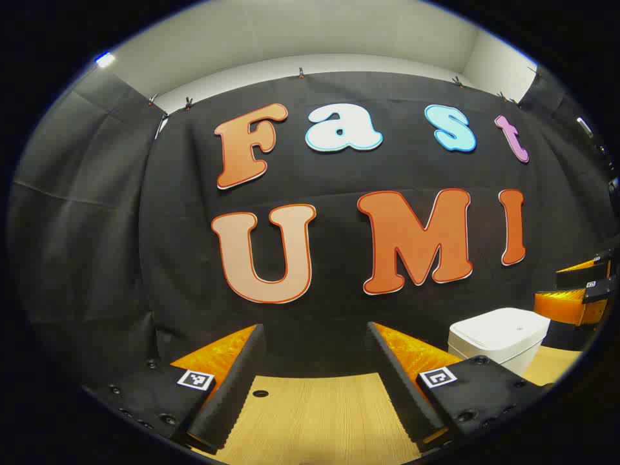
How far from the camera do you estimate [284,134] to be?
0.575 meters

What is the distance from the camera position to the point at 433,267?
0.485m

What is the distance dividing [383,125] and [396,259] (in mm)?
451

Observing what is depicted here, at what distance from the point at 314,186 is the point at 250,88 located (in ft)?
1.915

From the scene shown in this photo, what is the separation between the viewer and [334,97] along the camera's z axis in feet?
1.845

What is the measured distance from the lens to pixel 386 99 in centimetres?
52.4

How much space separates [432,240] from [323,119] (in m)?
0.513

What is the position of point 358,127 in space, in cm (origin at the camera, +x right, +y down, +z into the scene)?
(14.3, -35.6, 53.2)

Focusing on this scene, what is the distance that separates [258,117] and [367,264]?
2.096 feet

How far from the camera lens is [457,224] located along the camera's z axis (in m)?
0.474

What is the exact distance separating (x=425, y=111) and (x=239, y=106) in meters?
0.664

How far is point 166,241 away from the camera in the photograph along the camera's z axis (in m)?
0.594

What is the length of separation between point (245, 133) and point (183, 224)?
400mm

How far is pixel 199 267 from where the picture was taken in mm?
592

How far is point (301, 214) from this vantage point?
54.5 cm

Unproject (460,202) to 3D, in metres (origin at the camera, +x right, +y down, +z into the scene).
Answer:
(0.427, -0.101, 0.470)

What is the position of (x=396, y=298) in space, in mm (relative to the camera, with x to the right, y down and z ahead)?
(237, 203, 507)

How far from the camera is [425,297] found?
0.492 meters
